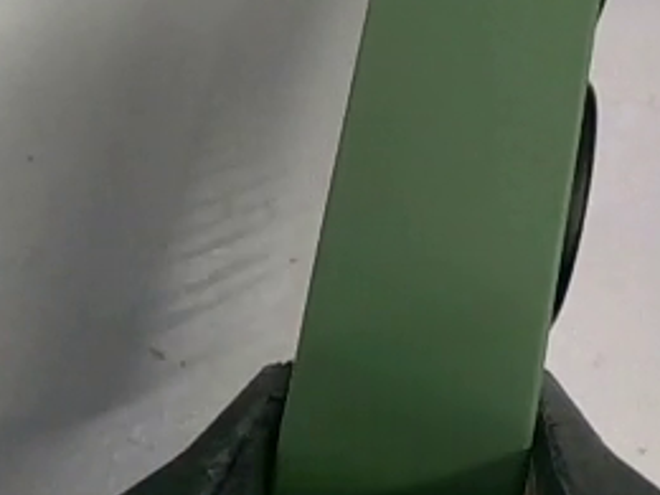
camera range to the surface at (534,265) = 4.5 in
the surface at (501,422) camera distance = 4.5 in
measured depth of the surface at (580,87) = 4.5 in
Euclidean distance the surface at (580,87) to the surface at (275,437) = 2.2 in
which farther the surface at (46,72) or the surface at (275,437) = The surface at (46,72)
range to the surface at (496,486) = 4.5 in
